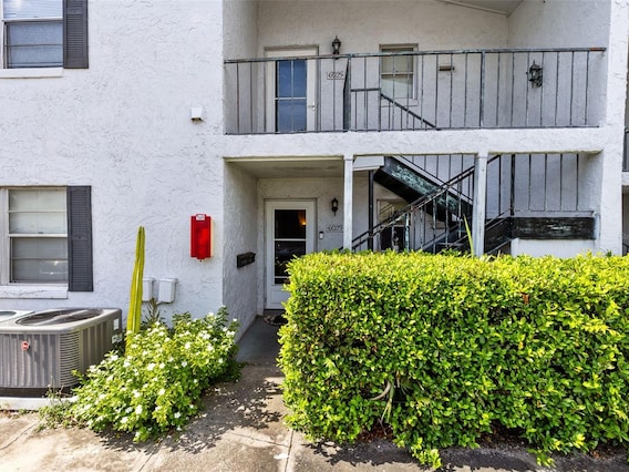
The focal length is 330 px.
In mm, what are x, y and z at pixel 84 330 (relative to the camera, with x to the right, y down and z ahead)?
(-2541, 1045, 3580)

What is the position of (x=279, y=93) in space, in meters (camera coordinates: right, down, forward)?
(-0.73, -2.92, 6.78)

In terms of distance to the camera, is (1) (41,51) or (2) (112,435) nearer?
(2) (112,435)

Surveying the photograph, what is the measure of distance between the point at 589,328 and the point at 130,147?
5455 millimetres

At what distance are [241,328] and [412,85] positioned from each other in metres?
5.68

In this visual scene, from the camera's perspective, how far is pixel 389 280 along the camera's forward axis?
2.86 meters

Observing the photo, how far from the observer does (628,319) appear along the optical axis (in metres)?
2.79

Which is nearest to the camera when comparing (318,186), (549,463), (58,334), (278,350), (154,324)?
(549,463)

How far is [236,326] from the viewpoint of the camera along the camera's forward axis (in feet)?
14.0

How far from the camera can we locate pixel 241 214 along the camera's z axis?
548cm

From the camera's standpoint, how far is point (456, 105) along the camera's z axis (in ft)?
21.6

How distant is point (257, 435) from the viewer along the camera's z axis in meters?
3.07

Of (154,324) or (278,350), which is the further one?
(278,350)

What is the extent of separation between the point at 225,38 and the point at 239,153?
5.37 feet

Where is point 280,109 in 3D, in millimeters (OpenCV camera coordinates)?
(-704, -2608, 6794)

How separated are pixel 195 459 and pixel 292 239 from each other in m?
4.52

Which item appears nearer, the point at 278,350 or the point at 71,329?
the point at 71,329

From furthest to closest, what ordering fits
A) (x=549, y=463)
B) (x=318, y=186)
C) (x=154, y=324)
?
(x=318, y=186) → (x=154, y=324) → (x=549, y=463)

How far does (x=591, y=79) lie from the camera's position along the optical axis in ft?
15.0

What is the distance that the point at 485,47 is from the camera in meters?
6.56

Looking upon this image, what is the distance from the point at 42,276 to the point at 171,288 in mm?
2021

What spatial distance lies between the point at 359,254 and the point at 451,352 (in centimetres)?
160

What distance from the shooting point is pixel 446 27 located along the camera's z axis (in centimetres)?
651
